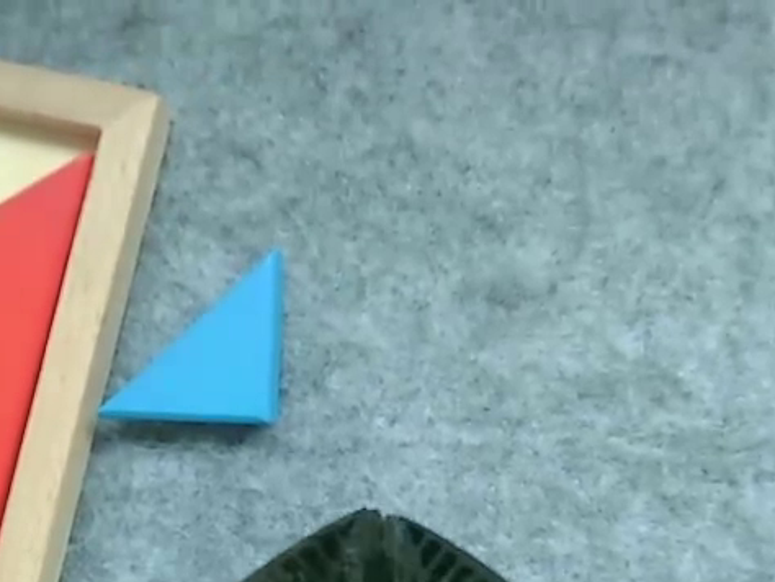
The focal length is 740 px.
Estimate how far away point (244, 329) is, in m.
0.14
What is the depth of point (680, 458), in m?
0.15
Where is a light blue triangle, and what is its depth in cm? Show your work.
Position in the image: (218, 375)
Edge pixels: (188, 331), (272, 423)
Span in the image = sqrt((272 - 188)^2 + (423 - 331)^2) = 125 px
True span: about 2.5 cm
Distance from the camera = focal length * true span / span in the image = 740 * 2.5 / 125 = 14.8 cm
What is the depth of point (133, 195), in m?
0.15
